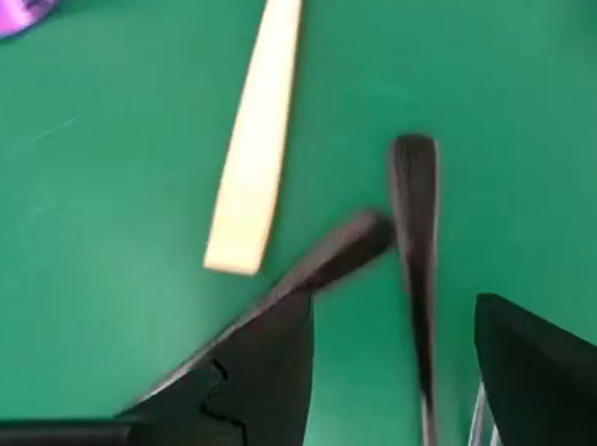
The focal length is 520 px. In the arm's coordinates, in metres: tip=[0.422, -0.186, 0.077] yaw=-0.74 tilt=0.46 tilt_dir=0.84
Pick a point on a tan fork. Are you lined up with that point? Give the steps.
Tan fork: pixel (258, 117)
Going straight down, the gripper lands at: (380, 305)
Gap right in the picture ≈ -0.040 m
Gap up in the picture ≈ 0.063 m
Picture right, in the arm's axes = (cos(yaw), sin(yaw)) = (cos(-0.74), sin(-0.74)) = (0.738, -0.674)
Picture up, in the arm's axes = (-sin(yaw), cos(yaw)) = (0.674, 0.738)
Move = gap right × picture right + gap up × picture up = -0.040 × (0.738, -0.674) + 0.063 × (0.674, 0.738) = (0.013, 0.073) m
Target = tip + move = (0.422, -0.186) + (0.013, 0.073) = (0.435, -0.113) m
Distance to move = √(0.013² + 0.073²) = 0.074 m
Lined up (within 0.02 m)? 0.074 ≥ 0.02, so no
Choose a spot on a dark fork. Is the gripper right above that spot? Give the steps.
Dark fork: pixel (415, 254)
Going straight down, the gripper lands at: (380, 305)
Gap right in the picture ≈ 0.013 m
Gap up in the picture ≈ 0.017 m
Picture right, in the arm's axes = (cos(yaw), sin(yaw)) = (cos(-0.74), sin(-0.74)) = (0.738, -0.674)
Picture up, in the arm's axes = (-sin(yaw), cos(yaw)) = (0.674, 0.738)
Move = gap right × picture right + gap up × picture up = 0.013 × (0.738, -0.674) + 0.017 × (0.674, 0.738) = (0.021, 0.004) m
Target = tip + move = (0.422, -0.186) + (0.021, 0.004) = (0.443, -0.182) m
Distance to move = √(0.021² + 0.004²) = 0.021 m
Lined up (within 0.02 m)? 0.021 ≥ 0.02, so no
